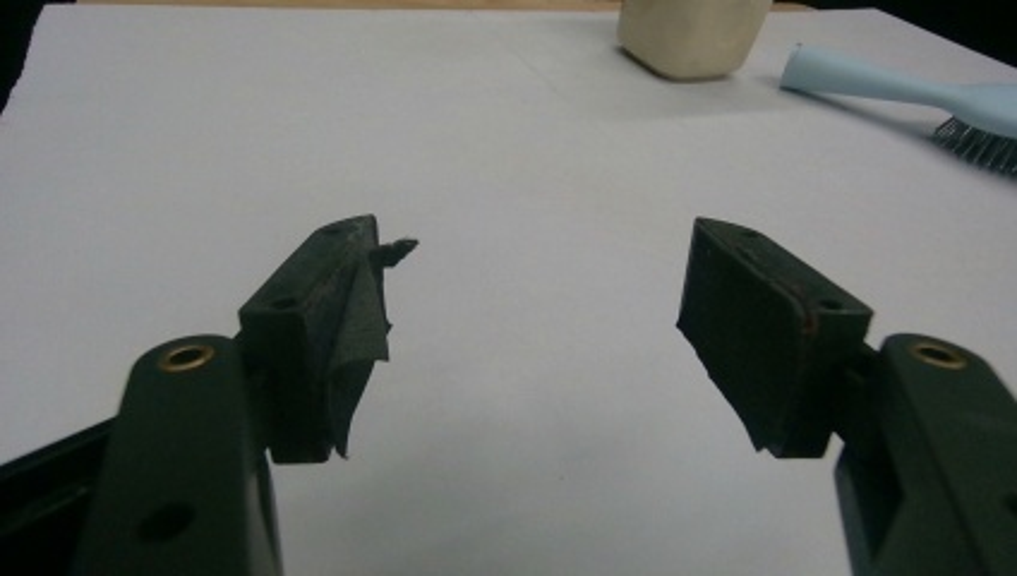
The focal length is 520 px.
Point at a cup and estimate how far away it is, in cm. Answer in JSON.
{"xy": [689, 37], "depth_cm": 34.7}
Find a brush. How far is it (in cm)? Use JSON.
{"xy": [977, 135], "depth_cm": 34.0}
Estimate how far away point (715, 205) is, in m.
0.26
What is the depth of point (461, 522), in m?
0.13
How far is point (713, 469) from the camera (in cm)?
15.4
